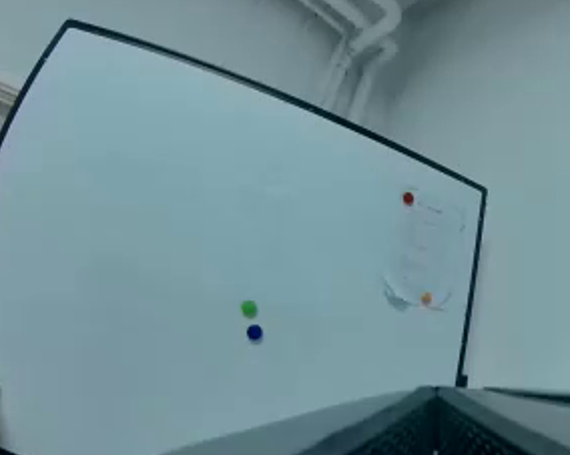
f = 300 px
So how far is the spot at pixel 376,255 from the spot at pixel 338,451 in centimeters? 64.4
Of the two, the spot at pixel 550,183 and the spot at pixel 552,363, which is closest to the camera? spot at pixel 552,363
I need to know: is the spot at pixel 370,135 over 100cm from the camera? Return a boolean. false
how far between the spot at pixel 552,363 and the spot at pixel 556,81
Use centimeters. 105.4
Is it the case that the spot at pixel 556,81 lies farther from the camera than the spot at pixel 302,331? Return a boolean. true
